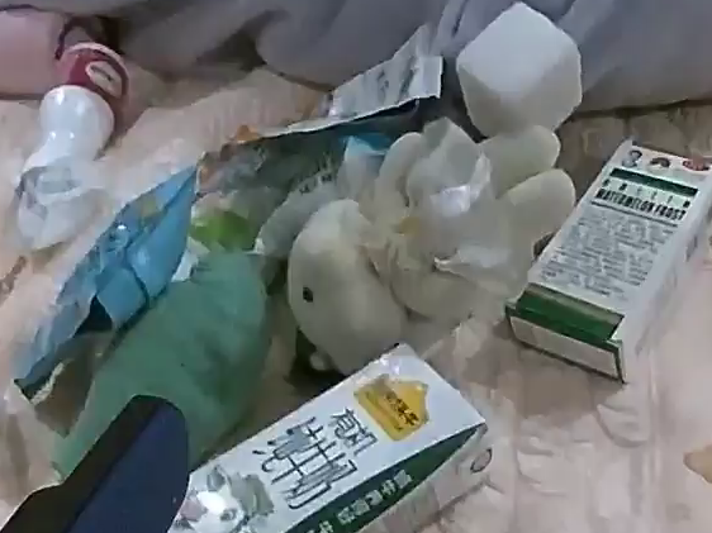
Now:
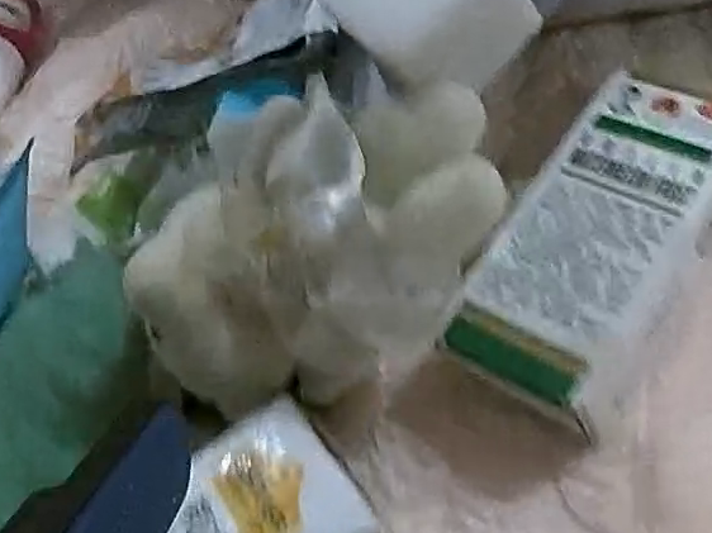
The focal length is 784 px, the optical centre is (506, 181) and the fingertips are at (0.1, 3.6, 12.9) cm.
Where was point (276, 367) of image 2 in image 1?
[394, 323]
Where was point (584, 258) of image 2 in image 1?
[613, 254]
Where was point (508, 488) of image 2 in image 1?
[560, 417]
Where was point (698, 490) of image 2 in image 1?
[698, 412]
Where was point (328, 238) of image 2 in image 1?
[463, 215]
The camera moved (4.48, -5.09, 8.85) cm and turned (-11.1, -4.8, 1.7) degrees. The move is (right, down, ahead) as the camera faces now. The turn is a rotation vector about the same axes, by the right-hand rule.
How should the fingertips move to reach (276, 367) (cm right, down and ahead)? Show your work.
Same point in image 1: (394, 323)
Lens distortion: noticeable, but triangulation still works here
Without the rotation = (394, 323) rotated by (11.1, 4.8, -1.7) degrees = (464, 171)
Disparity in y = 171 - 367 = -196 px
Pixels from centre = 171 - 181 = -10 px
Depth = (focal length * move down - pixels from centre * move ahead) / disparity = (784 * (-5.09) - (-10) * 8.85) / (-196) = (-3990.56 - (-88.5)) / (-196) = -3902.06 / (-196) = 19.9 cm
Right of the camera: about -6.1 cm
Down from the camera: about 5.0 cm
From the fingertips = (right, down, depth) - fingertips = (-6.1, 5.0, 19.9) - (0.1, 3.6, 12.9) = (-6.2, 1.4, 7.0) cm
Between the fingers? no
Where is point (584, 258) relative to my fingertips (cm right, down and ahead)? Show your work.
Same point in image 1: (613, 254)
Lens distortion: small
Without the rotation = (613, 254) rotated by (11.1, 4.8, -1.7) degrees = (681, 97)
Disparity in y = 97 - 258 = -161 px
Pixels from centre = 97 - 181 = -84 px
Depth = (focal length * move down - pixels from centre * move ahead) / disparity = (784 * (-5.09) - (-84) * 8.85) / (-161) = (-3990.56 - (-743.4)) / (-161) = -3247.16 / (-161) = 20.2 cm
Right of the camera = (x - centre x) * depth / focal length = (584 - 506) * 20.2 / 784 = 2.0 cm
Down from the camera = (y - centre y) * depth / focal length = (258 - 181) * 20.2 / 784 = 2.0 cm
From the fingertips = (right, down, depth) - fingertips = (2.0, 2.0, 20.2) - (0.1, 3.6, 12.9) = (1.9, -1.6, 7.3) cm
Between the fingers? no
